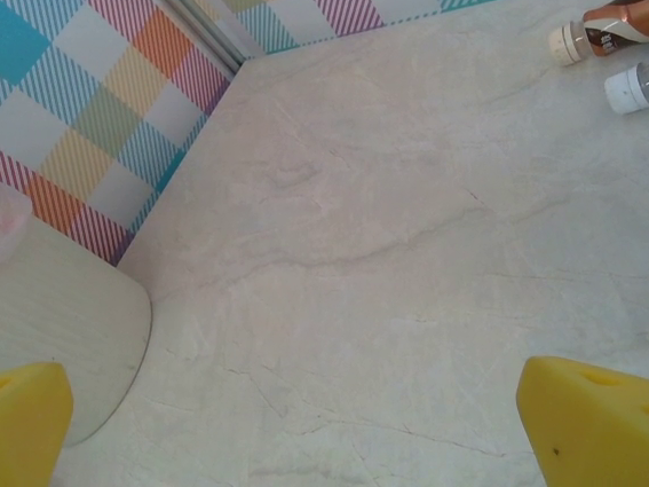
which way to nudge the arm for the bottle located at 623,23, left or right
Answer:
I'd say right.
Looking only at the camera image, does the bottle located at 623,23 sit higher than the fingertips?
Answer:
Yes.
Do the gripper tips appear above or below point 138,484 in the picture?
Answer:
In the picture, the gripper tips are above point 138,484.
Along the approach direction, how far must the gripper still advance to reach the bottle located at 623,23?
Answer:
Looks like 11.8 in.
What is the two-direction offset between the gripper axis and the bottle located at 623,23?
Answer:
You'd move 9.9 in right and 2.1 in up.
